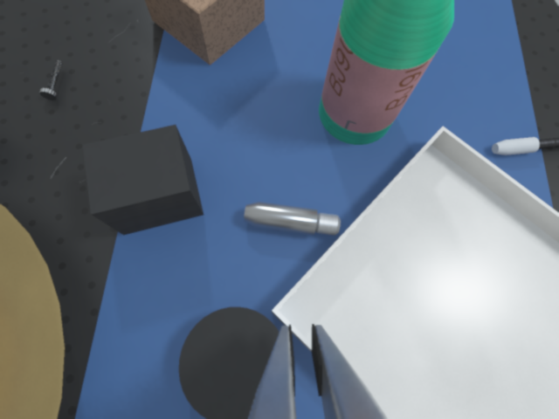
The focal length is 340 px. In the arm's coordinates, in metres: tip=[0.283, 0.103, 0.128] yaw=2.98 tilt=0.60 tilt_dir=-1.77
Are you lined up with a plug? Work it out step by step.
Plug: at (291, 219)
Where the gripper would land if lowered straight down: (293, 335)
Offset right in the picture ≈ 0.001 m
Offset up in the picture ≈ 0.063 m
Picture right, in the arm's axes = (cos(yaw), sin(yaw)) = (cos(2.98), sin(2.98)) = (-0.987, 0.161)
Picture up, in the arm's axes = (-sin(yaw), cos(yaw)) = (-0.161, -0.987)
Move = offset right · picture right + offset up · picture up = 0.001 · (-0.987, 0.161) + 0.063 · (-0.161, -0.987) = (-0.011, -0.062) m
Target = tip + move = (0.283, 0.103) + (-0.011, -0.062) = (0.272, 0.041) m
Distance to move = √((-0.011)² + (-0.062)²) = 0.063 m
Lined up (within 0.02 m)? 0.063 ≥ 0.02, so no
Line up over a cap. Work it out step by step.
Cap: at (225, 361)
Where the gripper would land if lowered straight down: (293, 335)
Offset right in the picture ≈ -0.034 m
Offset up in the picture ≈ -0.011 m
Picture right, in the arm's axes = (cos(yaw), sin(yaw)) = (cos(2.98), sin(2.98)) = (-0.987, 0.161)
Picture up, in the arm's axes = (-sin(yaw), cos(yaw)) = (-0.161, -0.987)
Move = offset right · picture right + offset up · picture up = -0.034 · (-0.987, 0.161) + (-0.011) · (-0.161, -0.987) = (0.035, 0.005) m
Target = tip + move = (0.283, 0.103) + (0.035, 0.005) = (0.318, 0.108) m
Distance to move = √(0.035² + 0.005²) = 0.035 m
Already lined up (within 0.02 m)? 0.035 ≥ 0.02, so no
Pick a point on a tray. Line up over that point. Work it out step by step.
Tray: at (444, 292)
Where the gripper would land if lowered straight down: (293, 335)
Offset right in the picture ≈ 0.088 m
Offset up in the picture ≈ 0.021 m
Picture right, in the arm's axes = (cos(yaw), sin(yaw)) = (cos(2.98), sin(2.98)) = (-0.987, 0.161)
Picture up, in the arm's axes = (-sin(yaw), cos(yaw)) = (-0.161, -0.987)
Move = offset right · picture right + offset up · picture up = 0.088 · (-0.987, 0.161) + 0.021 · (-0.161, -0.987) = (-0.090, -0.007) m
Target = tip + move = (0.283, 0.103) + (-0.090, -0.007) = (0.193, 0.096) m
Distance to move = √((-0.090)² + (-0.007)²) = 0.090 m
Already lined up (within 0.02 m)? 0.090 ≥ 0.02, so no
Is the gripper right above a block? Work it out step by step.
Block: at (141, 180)
Where the gripper would land if lowered straight down: (293, 335)
Offset right in the picture ≈ -0.075 m
Offset up in the picture ≈ 0.077 m
Picture right, in the arm's axes = (cos(yaw), sin(yaw)) = (cos(2.98), sin(2.98)) = (-0.987, 0.161)
Picture up, in the arm's axes = (-sin(yaw), cos(yaw)) = (-0.161, -0.987)
Move = offset right · picture right + offset up · picture up = -0.075 · (-0.987, 0.161) + 0.077 · (-0.161, -0.987) = (0.062, -0.088) m
Target = tip + move = (0.283, 0.103) + (0.062, -0.088) = (0.345, 0.015) m
Distance to move = √(0.062² + (-0.088)²) = 0.108 m
Lined up (within 0.02 m)? 0.108 ≥ 0.02, so no
